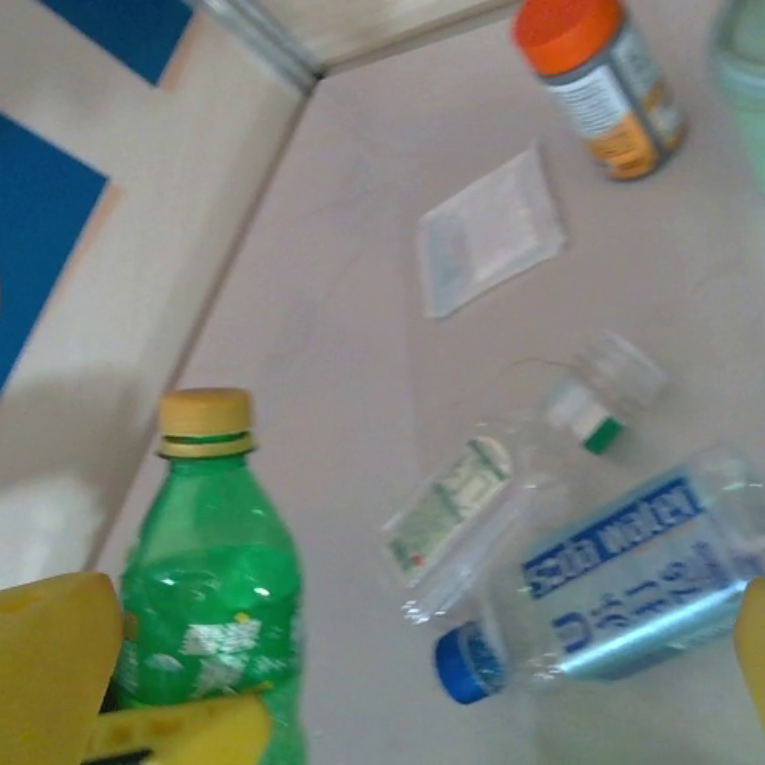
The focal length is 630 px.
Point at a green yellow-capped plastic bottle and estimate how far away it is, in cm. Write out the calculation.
Pixel: (211, 580)
Edges: (201, 389), (209, 696)
Span in pixels = √((209 - 201)² + (696 - 389)²) = 307 px
Real span ≈ 9.4 cm
Distance = focal length · real span / span in pixels = 630 · 9.4 / 307 = 19.3 cm
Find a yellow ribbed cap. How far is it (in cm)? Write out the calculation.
Pixel: (196, 413)
Edges: (160, 422), (252, 422)
Span in pixels = 252 - 160 = 92 px
Real span ≈ 2.9 cm
Distance = focal length · real span / span in pixels = 630 · 2.9 / 92 = 19.9 cm
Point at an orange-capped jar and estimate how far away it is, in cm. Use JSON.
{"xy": [584, 47], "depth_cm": 29.2}
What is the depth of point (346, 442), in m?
0.442
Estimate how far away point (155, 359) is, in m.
0.688
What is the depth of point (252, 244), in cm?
65.2
